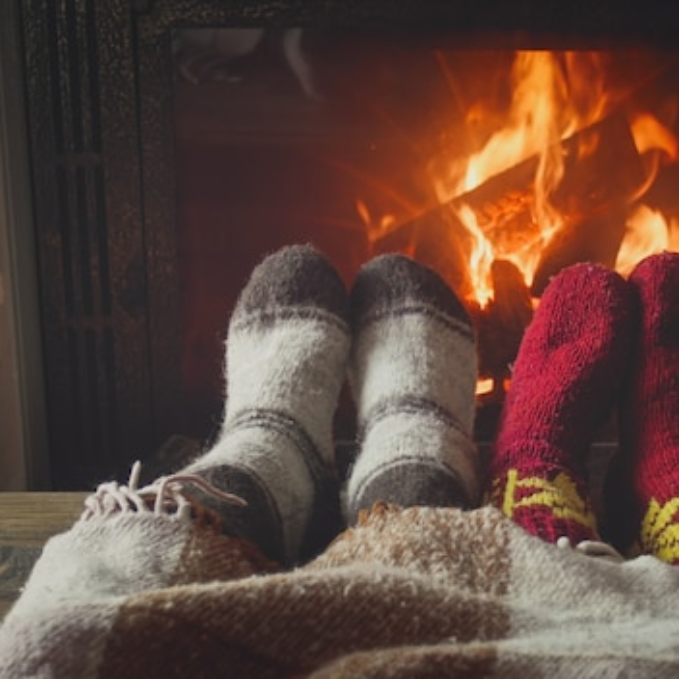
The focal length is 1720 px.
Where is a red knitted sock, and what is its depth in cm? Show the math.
Location: (674, 419)
Edges: (670, 562), (678, 257)
Size in pixels = √((678 − 670)² + (562 − 257)²) = 305 px
Real size ≈ 23.6 cm
Depth = focal length × real size / size in pixels = 1720 × 23.6 / 305 = 133.1 cm
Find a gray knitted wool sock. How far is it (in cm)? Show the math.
Location: (282, 400)
Edges: (267, 554), (301, 245)
Size in pixels = √((301 − 267)² + (554 − 245)²) = 311 px
Real size ≈ 23.9 cm
Depth = focal length × real size / size in pixels = 1720 × 23.9 / 311 = 132.2 cm
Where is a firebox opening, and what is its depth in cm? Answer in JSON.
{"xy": [514, 180], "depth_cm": 182.2}
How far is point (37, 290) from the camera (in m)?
1.761
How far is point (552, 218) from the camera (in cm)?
183.1
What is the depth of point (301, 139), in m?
1.796
